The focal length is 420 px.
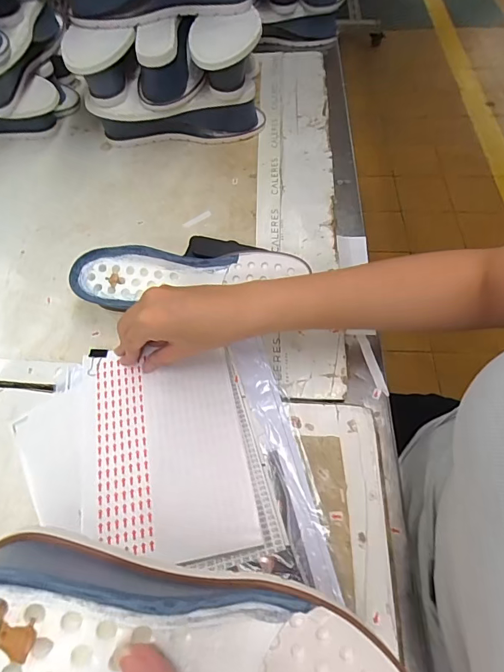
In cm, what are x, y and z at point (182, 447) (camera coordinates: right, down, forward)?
(-6.6, 10.3, 39.2)

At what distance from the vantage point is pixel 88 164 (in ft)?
1.937

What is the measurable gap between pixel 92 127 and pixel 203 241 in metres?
0.314

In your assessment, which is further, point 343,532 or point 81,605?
point 343,532

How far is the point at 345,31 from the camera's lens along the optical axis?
208.3 centimetres

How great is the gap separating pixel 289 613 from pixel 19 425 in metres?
0.318

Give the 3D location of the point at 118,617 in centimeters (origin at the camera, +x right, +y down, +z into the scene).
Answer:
(-5.7, 11.9, 18.2)

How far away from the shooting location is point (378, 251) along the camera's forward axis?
5.071 feet

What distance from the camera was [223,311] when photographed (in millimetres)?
368

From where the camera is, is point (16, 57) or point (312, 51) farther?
point (312, 51)

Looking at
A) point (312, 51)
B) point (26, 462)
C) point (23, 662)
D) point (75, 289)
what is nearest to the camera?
point (23, 662)

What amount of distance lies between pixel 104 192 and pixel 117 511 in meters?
0.408

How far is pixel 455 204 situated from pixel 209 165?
1377 mm

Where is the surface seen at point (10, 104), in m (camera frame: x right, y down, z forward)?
(-0.340, -0.326, 0.553)

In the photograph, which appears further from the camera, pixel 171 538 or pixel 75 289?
pixel 75 289

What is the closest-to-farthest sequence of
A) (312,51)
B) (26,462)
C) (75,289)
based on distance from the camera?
1. (26,462)
2. (75,289)
3. (312,51)

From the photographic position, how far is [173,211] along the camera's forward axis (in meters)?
0.546

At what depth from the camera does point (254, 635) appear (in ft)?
0.713

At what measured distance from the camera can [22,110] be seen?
0.569 meters

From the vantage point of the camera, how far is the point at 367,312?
0.387 metres

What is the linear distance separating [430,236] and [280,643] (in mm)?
1634

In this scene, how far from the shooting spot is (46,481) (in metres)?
0.382

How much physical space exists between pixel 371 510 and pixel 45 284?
0.430 m
